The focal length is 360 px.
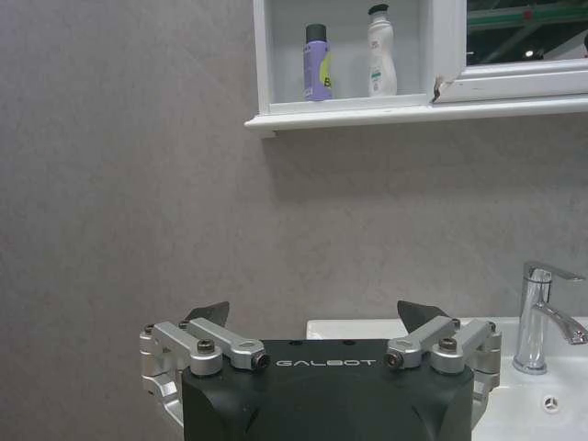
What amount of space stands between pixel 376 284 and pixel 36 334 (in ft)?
2.413

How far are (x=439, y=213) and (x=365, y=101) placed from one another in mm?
254

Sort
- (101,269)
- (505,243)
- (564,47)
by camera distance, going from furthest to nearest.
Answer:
1. (101,269)
2. (505,243)
3. (564,47)

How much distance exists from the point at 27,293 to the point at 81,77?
46.9 centimetres

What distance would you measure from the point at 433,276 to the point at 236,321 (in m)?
0.396

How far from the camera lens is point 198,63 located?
67.6 cm

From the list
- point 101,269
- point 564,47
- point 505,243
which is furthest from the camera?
point 101,269

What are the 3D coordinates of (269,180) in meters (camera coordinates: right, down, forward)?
(-0.048, -0.083, 0.688)

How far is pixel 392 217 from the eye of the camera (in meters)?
0.671

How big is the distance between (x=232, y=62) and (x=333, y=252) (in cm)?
40.5

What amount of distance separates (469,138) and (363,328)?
398 millimetres

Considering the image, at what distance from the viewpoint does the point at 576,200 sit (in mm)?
635

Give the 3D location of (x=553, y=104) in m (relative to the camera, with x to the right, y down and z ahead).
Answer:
(0.375, -0.174, 0.516)

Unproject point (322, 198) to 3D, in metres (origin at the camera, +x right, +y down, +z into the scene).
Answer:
(0.053, -0.048, 0.681)

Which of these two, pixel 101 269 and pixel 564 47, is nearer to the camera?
pixel 564 47

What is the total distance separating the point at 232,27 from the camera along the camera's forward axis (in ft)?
2.176

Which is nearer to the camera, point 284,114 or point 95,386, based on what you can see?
point 284,114

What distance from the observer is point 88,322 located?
0.761 meters

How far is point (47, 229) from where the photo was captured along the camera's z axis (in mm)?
743

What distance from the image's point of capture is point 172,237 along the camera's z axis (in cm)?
72.1

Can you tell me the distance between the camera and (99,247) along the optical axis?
0.738 m

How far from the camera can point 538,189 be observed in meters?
0.639

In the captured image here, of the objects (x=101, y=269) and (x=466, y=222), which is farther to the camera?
(x=101, y=269)
